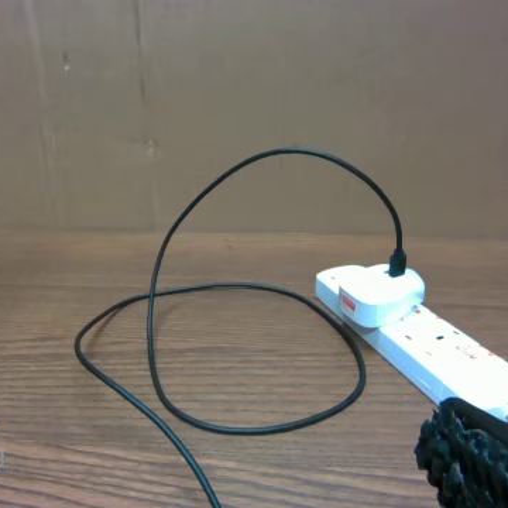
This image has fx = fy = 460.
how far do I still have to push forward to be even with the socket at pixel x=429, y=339 230mm in the pointing direction.
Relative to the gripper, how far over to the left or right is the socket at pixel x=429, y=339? Something like 171mm right.
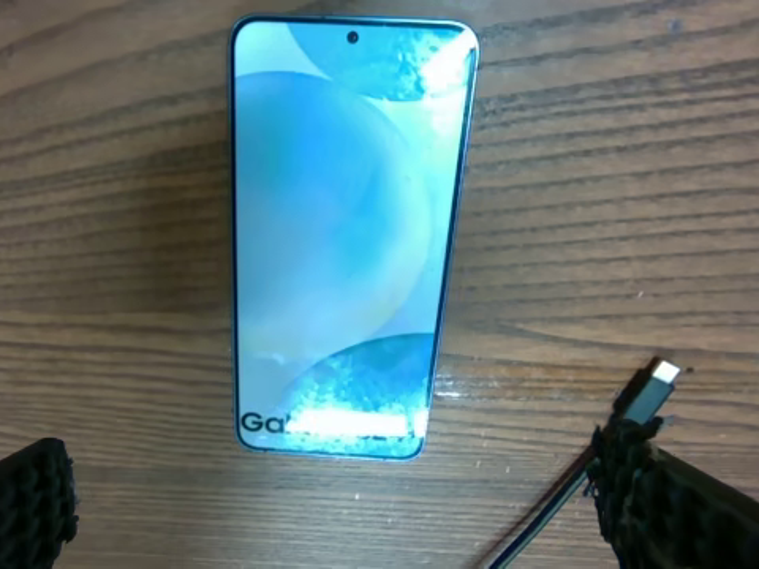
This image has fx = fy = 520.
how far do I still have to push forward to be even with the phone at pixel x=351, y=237 93mm in the pointing direction.
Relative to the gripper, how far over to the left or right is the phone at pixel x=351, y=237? Something like 11mm right.
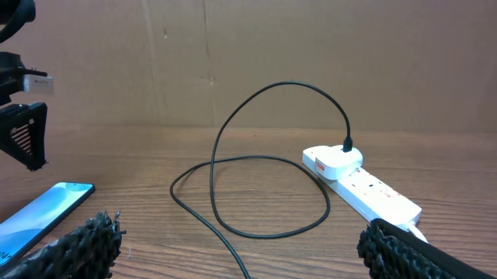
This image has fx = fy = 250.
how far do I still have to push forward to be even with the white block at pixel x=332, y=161 260mm in the pointing direction.
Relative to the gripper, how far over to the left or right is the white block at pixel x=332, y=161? Something like 129mm right.
